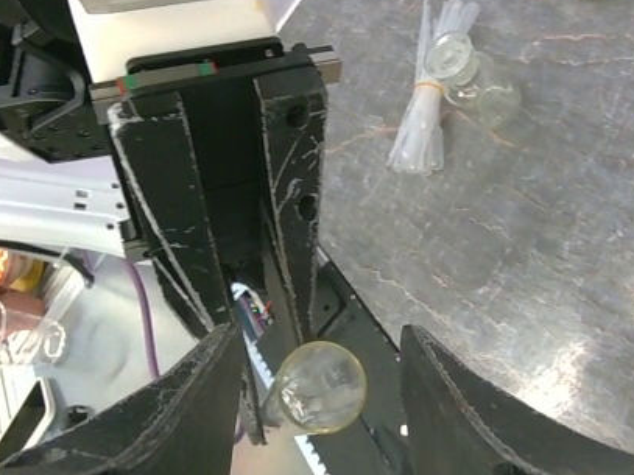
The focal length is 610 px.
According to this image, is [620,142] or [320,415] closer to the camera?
[320,415]

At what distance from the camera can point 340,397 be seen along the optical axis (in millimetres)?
166

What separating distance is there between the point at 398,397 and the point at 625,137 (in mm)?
261

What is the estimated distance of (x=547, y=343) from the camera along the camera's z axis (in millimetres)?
427

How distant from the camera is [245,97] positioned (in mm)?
193

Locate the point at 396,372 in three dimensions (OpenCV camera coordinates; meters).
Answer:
(0.066, 0.112, 0.497)

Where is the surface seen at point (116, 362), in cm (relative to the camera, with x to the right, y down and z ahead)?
(-24.7, 15.4, 75.1)

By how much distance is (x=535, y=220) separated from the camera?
0.457m

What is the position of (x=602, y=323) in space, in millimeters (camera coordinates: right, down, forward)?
(194, 58, 407)

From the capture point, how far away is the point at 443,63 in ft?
1.457

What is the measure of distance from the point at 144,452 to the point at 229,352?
0.052 metres

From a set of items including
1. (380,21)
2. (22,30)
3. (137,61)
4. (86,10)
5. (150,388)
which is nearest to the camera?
(150,388)

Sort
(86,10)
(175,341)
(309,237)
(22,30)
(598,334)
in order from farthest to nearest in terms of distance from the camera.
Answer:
(175,341) → (598,334) → (22,30) → (309,237) → (86,10)

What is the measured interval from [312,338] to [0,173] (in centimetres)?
34.6

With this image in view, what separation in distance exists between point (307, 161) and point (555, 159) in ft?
1.054

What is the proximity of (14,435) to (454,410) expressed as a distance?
90.1 cm

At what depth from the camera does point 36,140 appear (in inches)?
12.07

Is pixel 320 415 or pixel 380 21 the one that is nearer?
pixel 320 415

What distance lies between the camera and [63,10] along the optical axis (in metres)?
0.229

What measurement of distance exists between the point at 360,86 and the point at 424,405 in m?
0.538

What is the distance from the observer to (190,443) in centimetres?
9.0

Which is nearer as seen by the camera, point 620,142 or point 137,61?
point 137,61

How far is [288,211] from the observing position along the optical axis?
0.204 meters
